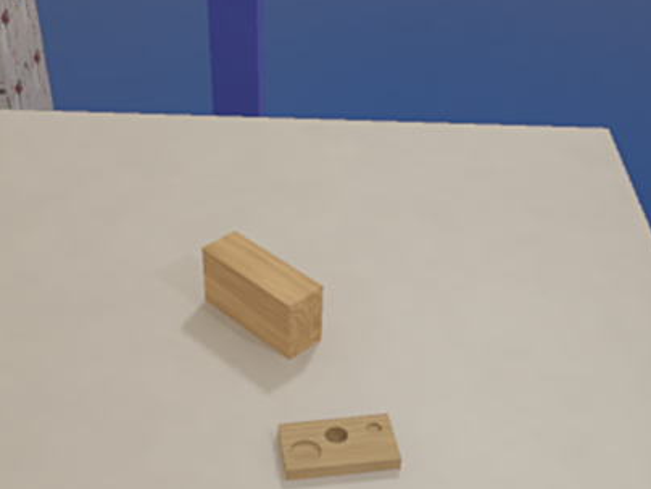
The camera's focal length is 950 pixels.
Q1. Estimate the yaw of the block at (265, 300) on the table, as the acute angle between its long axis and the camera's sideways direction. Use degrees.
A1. 45

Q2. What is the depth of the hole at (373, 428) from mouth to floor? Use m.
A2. 0.004

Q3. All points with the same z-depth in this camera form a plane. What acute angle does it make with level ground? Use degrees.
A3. 55

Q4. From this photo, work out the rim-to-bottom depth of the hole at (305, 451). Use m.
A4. 0.004

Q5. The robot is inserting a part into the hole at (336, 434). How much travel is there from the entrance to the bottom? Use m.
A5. 0.012

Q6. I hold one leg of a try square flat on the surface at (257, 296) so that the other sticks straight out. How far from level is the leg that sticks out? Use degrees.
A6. 1

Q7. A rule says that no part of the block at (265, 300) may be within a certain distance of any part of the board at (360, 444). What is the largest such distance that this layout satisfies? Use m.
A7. 0.098

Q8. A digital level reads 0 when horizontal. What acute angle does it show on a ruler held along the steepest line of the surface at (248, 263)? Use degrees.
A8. 0

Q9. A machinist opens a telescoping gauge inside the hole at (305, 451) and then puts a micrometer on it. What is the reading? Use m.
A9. 0.028

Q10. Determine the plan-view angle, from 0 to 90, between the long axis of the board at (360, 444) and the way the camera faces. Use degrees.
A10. 79

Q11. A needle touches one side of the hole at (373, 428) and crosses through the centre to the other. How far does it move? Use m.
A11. 0.014

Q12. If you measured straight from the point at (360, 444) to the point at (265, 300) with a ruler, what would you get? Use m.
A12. 0.179

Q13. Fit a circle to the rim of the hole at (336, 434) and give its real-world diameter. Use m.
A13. 0.021

